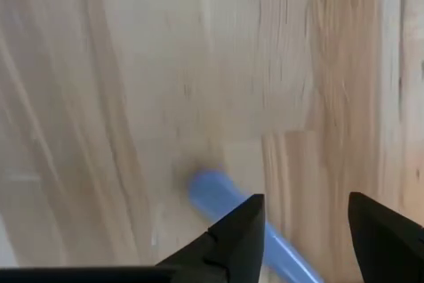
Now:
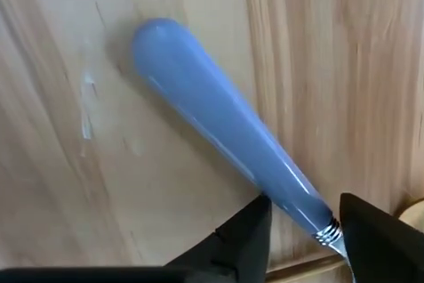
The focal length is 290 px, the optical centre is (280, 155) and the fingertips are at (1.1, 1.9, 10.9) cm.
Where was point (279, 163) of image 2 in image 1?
[282, 248]
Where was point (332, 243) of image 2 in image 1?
out of view
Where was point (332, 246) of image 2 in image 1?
out of view
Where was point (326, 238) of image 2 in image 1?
out of view
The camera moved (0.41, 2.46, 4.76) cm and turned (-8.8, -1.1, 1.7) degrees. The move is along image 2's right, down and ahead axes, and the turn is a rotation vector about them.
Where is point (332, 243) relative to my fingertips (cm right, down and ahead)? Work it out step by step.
Match in image 1: out of view, so can't triangulate
Estimated depth ≈ 11.1 cm
Right of the camera = (x - centre x) · depth / focal length = (332 - 280) · 11.1 / 290 = 2.0 cm
Down from the camera = (y - centre y) · depth / focal length = (243 - 155) · 11.1 / 290 = 3.4 cm
From the fingertips = (right, down, depth) - fingertips = (2.0, 3.4, 11.1) - (1.1, 1.9, 10.9) = (0.9, 1.5, 0.2) cm
Between the fingers? maybe
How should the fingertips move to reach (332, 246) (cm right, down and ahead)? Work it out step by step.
Match in image 1: out of view, so can't triangulate
Estimated depth ≈ 11.2 cm
Right of the camera = (x - centre x) · depth / focal length = (332 - 280) · 11.2 / 290 = 2.0 cm
Down from the camera = (y - centre y) · depth / focal length = (246 - 155) · 11.2 / 290 = 3.5 cm
From the fingertips = (right, down, depth) - fingertips = (2.0, 3.5, 11.2) - (1.1, 1.9, 10.9) = (0.9, 1.6, 0.3) cm
Between the fingers? maybe
